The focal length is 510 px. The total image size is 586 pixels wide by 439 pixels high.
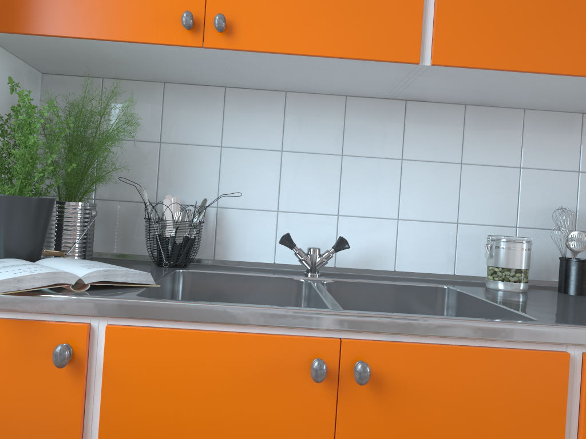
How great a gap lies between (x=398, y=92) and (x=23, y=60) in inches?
42.1

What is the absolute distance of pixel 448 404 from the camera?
897mm

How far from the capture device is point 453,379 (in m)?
0.90

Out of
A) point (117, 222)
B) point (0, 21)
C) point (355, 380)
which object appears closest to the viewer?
point (355, 380)

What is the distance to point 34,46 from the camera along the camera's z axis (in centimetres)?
128

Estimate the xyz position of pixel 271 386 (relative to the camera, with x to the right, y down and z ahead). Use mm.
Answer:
(-11, 302, 888)

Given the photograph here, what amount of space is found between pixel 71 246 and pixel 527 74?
1.24 meters

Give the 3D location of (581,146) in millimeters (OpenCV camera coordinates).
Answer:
(952, -211, 1592)

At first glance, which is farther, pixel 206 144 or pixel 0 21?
pixel 206 144

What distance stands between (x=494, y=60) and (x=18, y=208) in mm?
1134

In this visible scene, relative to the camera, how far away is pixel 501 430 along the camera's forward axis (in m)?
0.90

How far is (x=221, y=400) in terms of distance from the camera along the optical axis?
0.88 meters

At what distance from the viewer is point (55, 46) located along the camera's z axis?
1269 millimetres

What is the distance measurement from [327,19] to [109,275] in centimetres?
77

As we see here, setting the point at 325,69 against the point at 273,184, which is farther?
the point at 273,184

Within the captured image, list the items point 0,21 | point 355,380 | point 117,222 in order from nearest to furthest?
point 355,380 → point 0,21 → point 117,222

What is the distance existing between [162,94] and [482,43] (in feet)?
2.98

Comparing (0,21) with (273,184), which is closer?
(0,21)

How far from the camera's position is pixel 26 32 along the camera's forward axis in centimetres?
118

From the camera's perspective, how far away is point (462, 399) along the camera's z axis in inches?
35.3

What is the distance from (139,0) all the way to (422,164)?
0.93m

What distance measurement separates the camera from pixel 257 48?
120 cm

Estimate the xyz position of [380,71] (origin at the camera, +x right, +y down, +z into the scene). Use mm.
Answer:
(261, -365, 1294)
